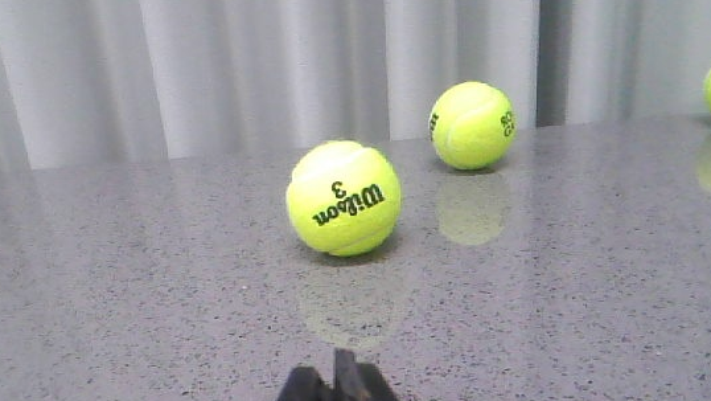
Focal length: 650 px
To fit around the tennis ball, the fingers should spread 6.7 centimetres.
